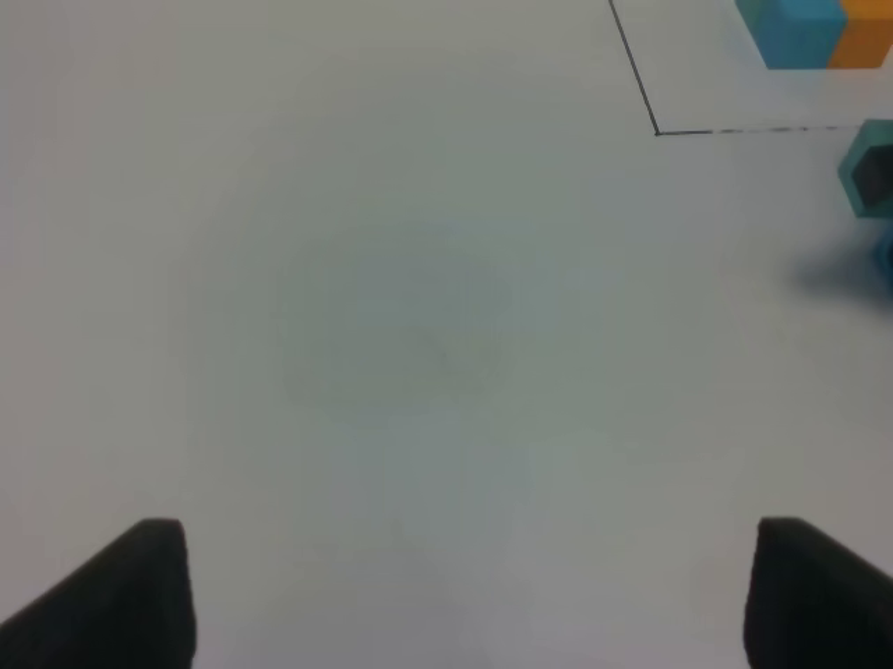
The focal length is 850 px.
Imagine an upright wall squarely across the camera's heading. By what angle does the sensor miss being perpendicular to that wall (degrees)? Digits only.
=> 36
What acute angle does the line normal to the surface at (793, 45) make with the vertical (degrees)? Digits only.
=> 86
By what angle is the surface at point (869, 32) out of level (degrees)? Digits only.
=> 85
